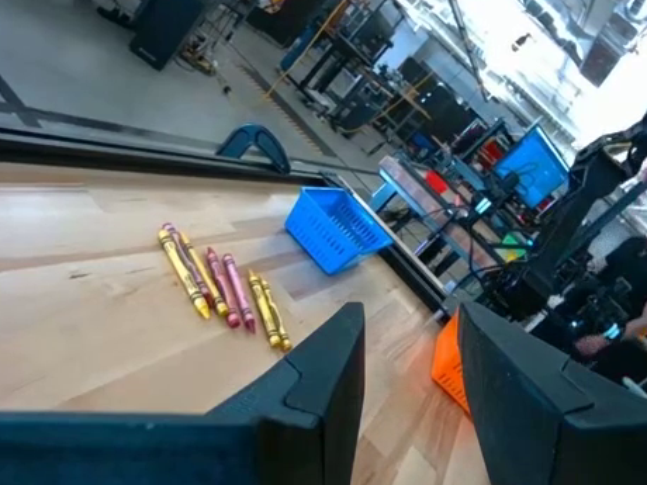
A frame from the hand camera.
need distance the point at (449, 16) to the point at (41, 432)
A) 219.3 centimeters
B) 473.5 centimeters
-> B
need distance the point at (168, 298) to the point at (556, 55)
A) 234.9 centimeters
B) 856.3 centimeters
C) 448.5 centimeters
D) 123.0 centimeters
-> C
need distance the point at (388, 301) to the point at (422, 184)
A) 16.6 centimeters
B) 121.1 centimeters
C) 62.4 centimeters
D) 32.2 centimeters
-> B
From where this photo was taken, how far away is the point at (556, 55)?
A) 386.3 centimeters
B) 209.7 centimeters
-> A
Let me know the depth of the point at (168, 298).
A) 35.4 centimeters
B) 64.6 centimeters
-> A
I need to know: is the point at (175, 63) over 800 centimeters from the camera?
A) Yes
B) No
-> B
